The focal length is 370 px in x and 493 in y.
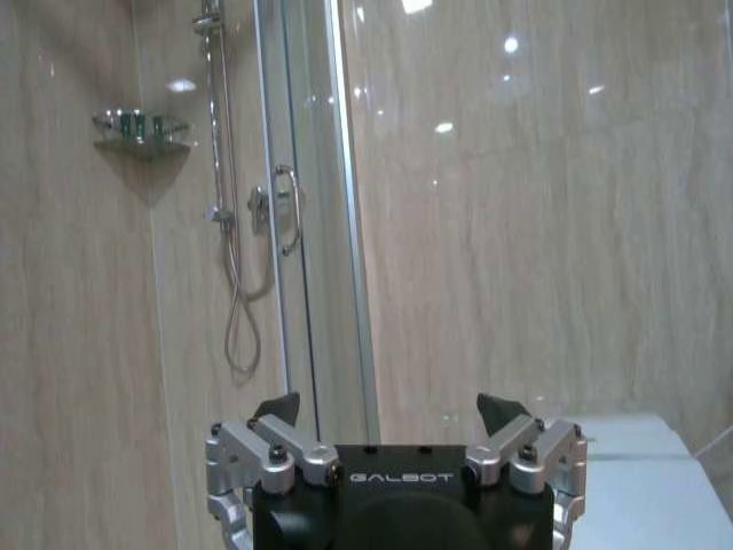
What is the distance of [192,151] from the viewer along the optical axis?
136.7 cm

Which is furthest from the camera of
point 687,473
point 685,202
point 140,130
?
point 140,130

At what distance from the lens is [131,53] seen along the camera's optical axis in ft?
4.527

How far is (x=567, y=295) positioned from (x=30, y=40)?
163.8cm

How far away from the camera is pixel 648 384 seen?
0.976m

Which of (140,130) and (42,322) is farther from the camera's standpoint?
(140,130)

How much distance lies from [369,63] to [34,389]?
47.27 inches

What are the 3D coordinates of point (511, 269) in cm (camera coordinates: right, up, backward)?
(40.4, 2.1, -108.3)

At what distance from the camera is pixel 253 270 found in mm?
1299

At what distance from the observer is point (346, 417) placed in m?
1.206

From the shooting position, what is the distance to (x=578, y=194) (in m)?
1.027

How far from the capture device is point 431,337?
1148 mm

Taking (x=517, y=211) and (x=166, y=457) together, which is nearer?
(x=517, y=211)

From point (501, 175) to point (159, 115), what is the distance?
1233mm

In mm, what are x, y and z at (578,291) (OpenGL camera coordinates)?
(571, -26, -1028)

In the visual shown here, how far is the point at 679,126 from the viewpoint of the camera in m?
0.953

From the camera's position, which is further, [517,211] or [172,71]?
[172,71]

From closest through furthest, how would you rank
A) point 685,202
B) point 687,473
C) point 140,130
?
point 687,473, point 685,202, point 140,130

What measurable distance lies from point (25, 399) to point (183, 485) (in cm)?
55.8

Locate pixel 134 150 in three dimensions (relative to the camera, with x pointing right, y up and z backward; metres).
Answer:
(-0.852, 0.345, -1.324)

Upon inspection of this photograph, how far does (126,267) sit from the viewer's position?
1300mm

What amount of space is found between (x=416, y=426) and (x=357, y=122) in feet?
2.476

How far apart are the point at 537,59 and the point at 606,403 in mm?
744
